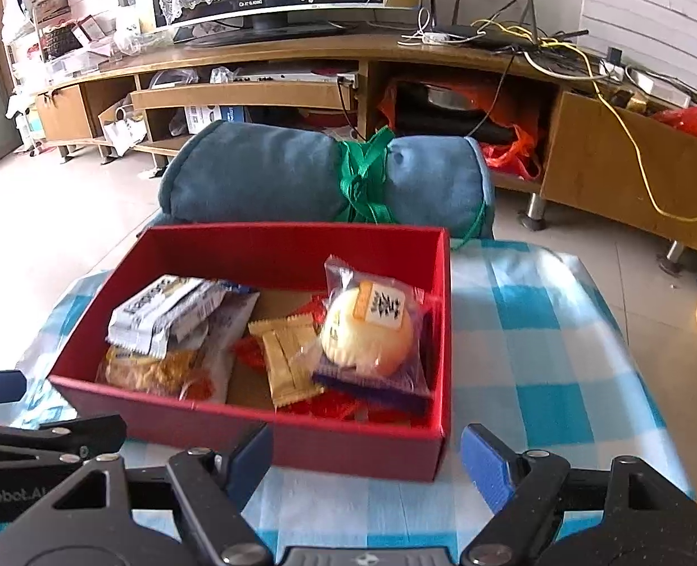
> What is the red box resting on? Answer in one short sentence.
The red box is on a blue and white checked cloth.
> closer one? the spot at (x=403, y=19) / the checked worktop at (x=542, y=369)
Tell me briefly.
Going with the checked worktop at (x=542, y=369).
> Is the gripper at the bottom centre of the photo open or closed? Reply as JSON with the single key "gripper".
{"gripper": "open"}
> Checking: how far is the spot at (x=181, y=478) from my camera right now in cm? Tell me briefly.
Approximately 7.5 centimetres.
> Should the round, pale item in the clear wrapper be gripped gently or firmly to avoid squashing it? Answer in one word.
Gently
